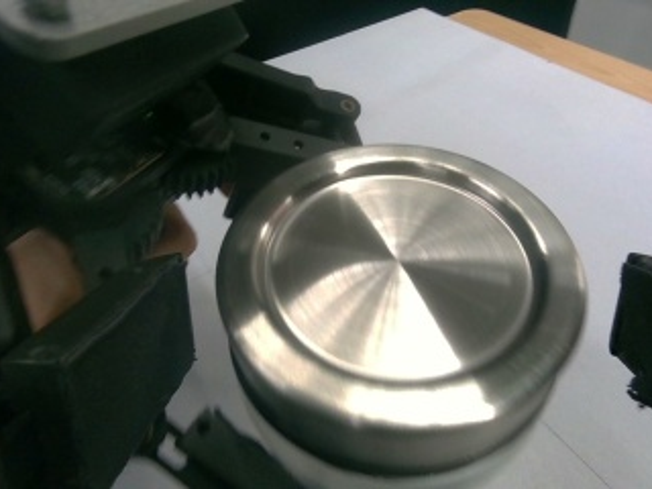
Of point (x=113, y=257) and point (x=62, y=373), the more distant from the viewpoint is point (x=113, y=257).
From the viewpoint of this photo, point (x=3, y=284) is 7.6 centimeters away.
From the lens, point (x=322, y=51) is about 48.3 centimeters away.
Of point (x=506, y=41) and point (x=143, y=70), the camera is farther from point (x=506, y=41).
